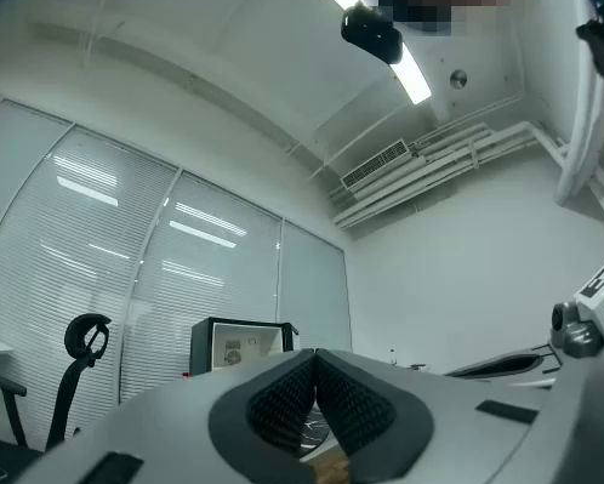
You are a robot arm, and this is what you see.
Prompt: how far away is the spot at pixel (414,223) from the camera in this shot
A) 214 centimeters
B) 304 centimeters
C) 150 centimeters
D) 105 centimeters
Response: A

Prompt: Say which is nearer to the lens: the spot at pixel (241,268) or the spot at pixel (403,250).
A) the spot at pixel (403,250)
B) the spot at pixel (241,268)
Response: B

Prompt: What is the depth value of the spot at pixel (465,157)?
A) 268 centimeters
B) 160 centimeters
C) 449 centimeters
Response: B

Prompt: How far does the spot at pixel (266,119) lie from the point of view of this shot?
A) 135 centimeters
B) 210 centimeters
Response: B

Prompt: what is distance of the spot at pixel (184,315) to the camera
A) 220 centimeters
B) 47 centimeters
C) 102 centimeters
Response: C

